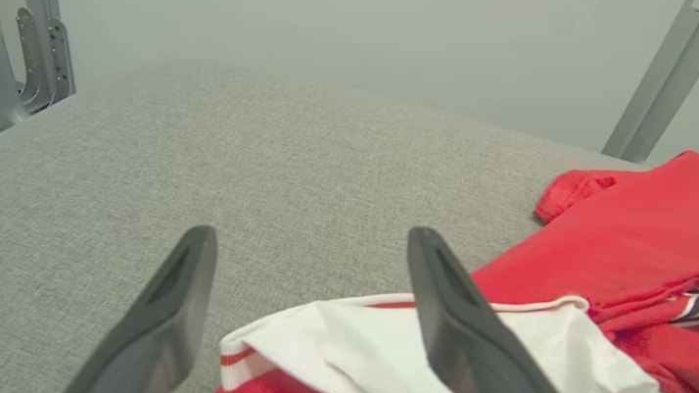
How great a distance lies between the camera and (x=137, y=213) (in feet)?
0.82

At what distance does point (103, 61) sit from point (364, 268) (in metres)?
0.74

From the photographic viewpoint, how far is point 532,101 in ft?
2.54

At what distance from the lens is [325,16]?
0.72 m

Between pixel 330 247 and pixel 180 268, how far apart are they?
0.552 ft

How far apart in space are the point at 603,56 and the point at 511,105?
0.14m

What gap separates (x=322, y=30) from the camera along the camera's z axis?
73.7cm

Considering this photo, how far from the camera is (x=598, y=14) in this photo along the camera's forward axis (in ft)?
2.28

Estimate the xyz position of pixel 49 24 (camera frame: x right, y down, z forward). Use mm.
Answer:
(-494, -287, 750)

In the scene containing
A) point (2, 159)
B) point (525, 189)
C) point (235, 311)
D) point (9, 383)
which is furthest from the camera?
point (525, 189)

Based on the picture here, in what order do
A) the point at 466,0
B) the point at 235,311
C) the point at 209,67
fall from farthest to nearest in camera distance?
the point at 466,0, the point at 209,67, the point at 235,311

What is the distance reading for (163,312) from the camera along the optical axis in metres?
0.08

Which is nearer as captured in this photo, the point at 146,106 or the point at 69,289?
the point at 69,289

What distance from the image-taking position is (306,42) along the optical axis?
0.75 meters

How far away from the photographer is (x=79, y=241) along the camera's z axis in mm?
227

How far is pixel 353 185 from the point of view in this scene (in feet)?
1.01

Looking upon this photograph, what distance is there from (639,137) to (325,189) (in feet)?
2.21

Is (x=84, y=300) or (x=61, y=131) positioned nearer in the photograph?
(x=84, y=300)

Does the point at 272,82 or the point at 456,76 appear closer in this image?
the point at 272,82

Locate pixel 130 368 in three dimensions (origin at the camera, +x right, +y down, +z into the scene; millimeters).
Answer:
(-33, 26, 69)

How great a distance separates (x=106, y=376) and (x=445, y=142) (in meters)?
0.35

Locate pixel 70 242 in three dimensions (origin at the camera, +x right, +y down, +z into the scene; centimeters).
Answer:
(-13.9, 2.3, 22.6)

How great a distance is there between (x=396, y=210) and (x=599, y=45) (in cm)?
57.6
